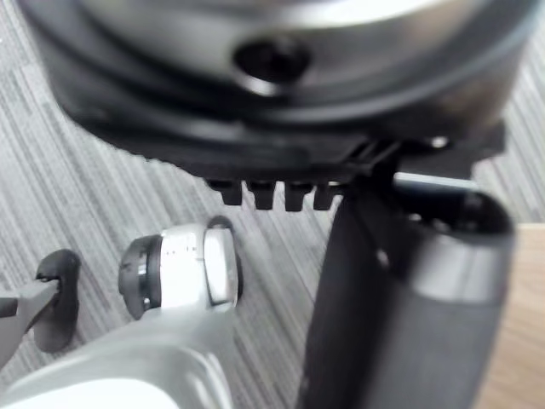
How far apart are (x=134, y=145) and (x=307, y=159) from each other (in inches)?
1.54

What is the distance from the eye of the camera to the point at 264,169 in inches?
2.72

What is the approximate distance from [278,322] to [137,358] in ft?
1.71

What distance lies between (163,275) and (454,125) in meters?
0.25

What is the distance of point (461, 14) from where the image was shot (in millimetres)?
37

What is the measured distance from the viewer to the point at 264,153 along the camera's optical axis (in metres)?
0.06

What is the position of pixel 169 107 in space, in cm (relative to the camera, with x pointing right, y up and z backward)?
(-2.1, 2.1, -4.7)

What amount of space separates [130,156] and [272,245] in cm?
37.4

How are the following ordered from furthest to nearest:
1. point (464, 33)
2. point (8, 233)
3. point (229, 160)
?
1. point (8, 233)
2. point (229, 160)
3. point (464, 33)

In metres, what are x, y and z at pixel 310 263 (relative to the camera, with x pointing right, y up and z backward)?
(0.065, -0.108, -0.635)

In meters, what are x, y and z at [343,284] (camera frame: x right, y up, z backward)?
(0.016, -0.017, -0.068)

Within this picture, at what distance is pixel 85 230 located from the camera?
1.763 feet

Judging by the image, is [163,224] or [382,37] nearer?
[382,37]

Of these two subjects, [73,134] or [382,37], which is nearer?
[382,37]

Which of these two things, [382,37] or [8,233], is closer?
[382,37]

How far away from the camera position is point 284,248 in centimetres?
62.2

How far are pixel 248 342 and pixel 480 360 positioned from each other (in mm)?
630

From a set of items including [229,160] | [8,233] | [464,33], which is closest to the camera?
[464,33]

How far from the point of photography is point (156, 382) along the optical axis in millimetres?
111

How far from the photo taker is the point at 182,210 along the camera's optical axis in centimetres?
57.4

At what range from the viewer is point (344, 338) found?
6.4cm

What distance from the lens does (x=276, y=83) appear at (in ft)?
0.15
